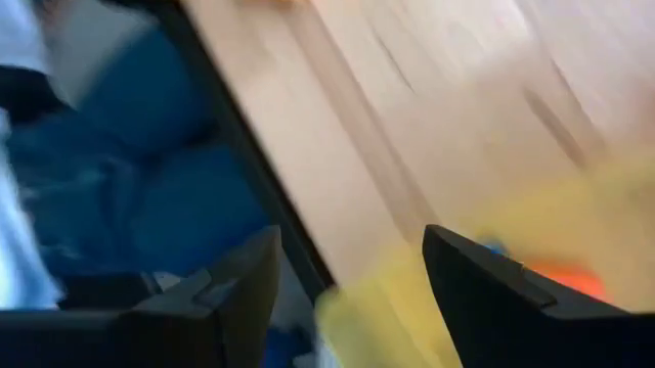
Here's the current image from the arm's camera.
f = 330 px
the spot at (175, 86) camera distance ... 29.5 cm
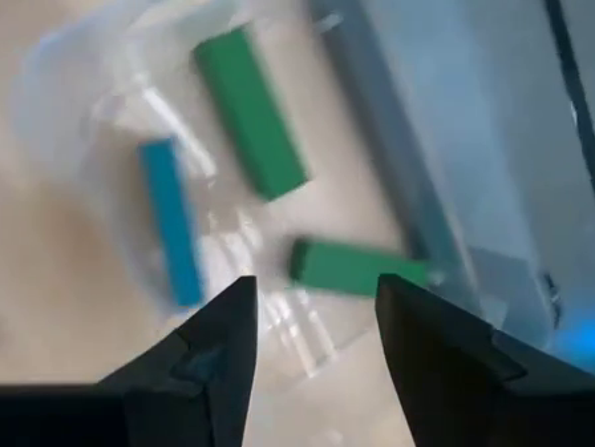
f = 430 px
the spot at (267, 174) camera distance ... 19.8 cm
